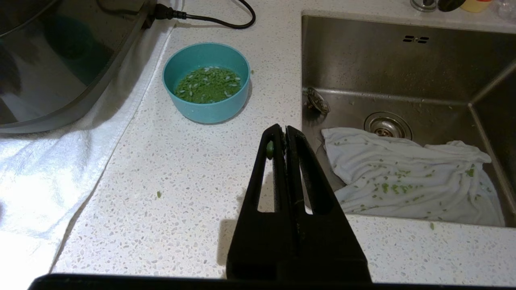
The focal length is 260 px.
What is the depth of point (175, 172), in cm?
29.7
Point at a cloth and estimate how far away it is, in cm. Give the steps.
Location: (411, 177)
Edges: (331, 169), (492, 183)
Size in pixels = √((492 - 331)² + (183 - 169)²) = 162 px
True size ≈ 31.9 cm
Depth = focal length × true size / size in pixels = 260 × 31.9 / 162 = 51.2 cm
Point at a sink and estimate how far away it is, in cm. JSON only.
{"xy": [403, 80], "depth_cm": 56.1}
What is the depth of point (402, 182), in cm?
48.1
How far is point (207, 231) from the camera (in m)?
0.27
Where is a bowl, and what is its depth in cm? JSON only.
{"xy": [207, 82], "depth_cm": 35.1}
